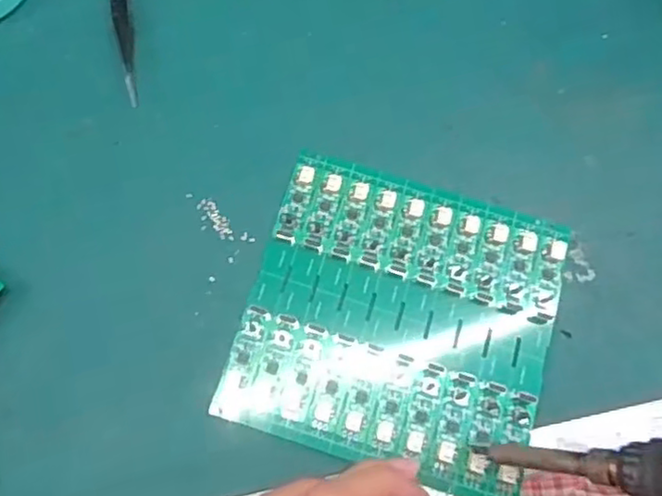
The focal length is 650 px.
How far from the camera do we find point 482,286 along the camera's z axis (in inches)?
12.48

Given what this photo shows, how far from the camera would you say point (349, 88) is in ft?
1.146

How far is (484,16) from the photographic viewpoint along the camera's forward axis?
0.361 m

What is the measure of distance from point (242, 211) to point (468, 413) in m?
0.142

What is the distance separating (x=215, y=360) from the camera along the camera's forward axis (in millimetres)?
302

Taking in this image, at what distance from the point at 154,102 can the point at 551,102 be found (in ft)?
0.695

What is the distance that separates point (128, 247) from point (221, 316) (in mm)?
57

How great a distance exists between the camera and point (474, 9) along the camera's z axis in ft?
1.187

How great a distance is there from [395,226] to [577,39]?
6.00 inches

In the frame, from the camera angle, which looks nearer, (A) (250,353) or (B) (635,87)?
(A) (250,353)

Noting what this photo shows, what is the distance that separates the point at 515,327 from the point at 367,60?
16.0 centimetres

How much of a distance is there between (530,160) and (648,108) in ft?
0.231

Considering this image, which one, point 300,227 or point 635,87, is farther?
point 635,87

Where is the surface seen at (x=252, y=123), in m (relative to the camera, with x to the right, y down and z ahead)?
(-0.041, -0.065, 0.337)

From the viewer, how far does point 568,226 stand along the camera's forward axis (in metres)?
0.337

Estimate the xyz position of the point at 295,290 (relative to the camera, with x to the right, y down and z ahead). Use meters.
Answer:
(-0.017, 0.019, 0.312)

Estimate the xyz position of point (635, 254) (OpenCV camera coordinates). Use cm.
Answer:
(15.2, 0.2, 33.3)

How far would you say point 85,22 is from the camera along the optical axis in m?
0.341

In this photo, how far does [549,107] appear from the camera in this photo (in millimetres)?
353

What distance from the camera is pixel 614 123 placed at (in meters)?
0.350
